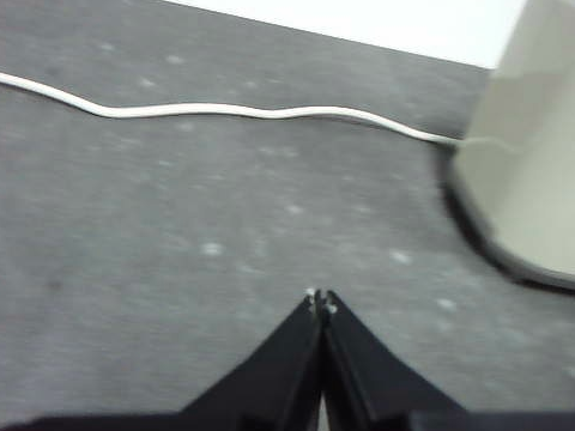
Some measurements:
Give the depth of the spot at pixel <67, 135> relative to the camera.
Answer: 39.8 cm
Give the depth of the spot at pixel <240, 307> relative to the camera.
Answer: 29.6 cm
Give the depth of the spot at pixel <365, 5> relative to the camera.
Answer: 74.4 cm
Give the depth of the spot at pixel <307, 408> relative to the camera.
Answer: 10.6 cm
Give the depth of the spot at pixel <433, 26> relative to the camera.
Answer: 76.9 cm
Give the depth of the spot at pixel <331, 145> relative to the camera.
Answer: 47.4 cm
